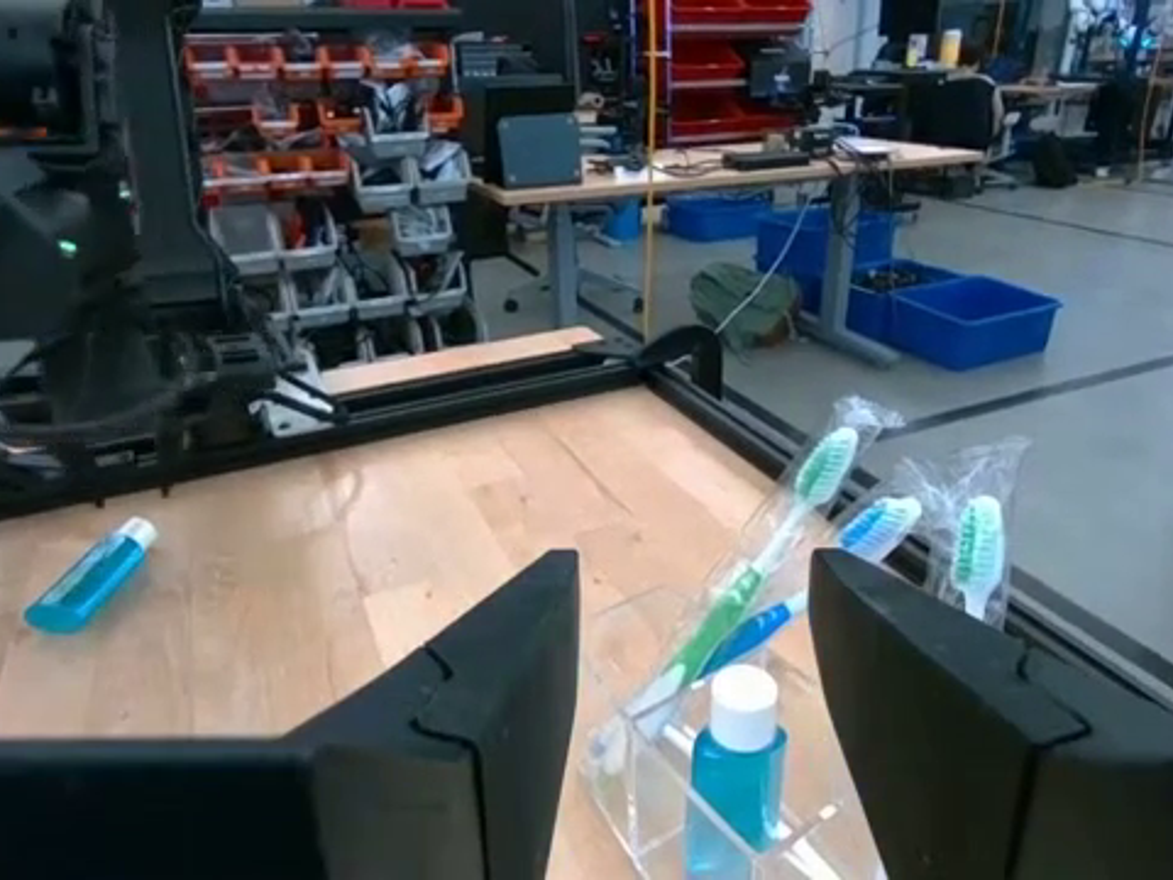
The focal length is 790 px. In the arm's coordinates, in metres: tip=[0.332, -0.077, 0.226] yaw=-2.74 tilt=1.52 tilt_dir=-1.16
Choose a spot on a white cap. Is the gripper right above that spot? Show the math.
White cap: at (741, 685)
Going straight down, the gripper lands: below the image
Offset right in the image: about 0.025 m
Offset up in the image: about 0.123 m
Image right, in the arm's axes = (cos(yaw), sin(yaw)) = (cos(-2.74), sin(-2.74)) = (-0.920, -0.391)
Image up, in the arm's axes = (-sin(yaw), cos(yaw)) = (0.391, -0.920)
Move = offset right * image right + offset up * image up = 0.025 * (-0.920, -0.391) + 0.123 * (0.391, -0.920) = (0.025, -0.123) m
New position = tip + move = (0.332, -0.077) + (0.025, -0.123) = (0.357, -0.200) m
Length of the move = sqrt(0.025^2 + (-0.123)^2) = 0.126 m
Lined up (within 0.02 m)? 0.126 >= 0.02, so no
